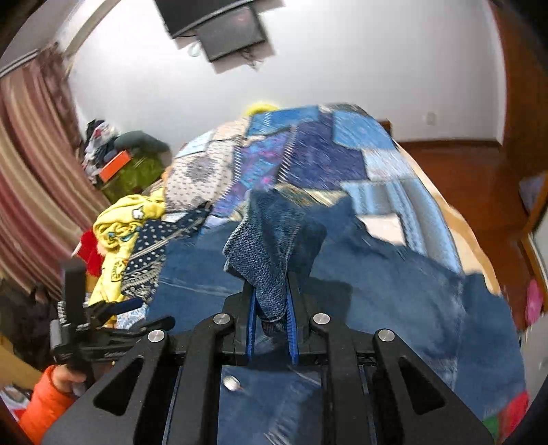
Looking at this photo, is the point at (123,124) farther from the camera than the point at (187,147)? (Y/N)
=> Y
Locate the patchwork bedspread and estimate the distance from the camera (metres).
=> (328,154), 0.52 metres
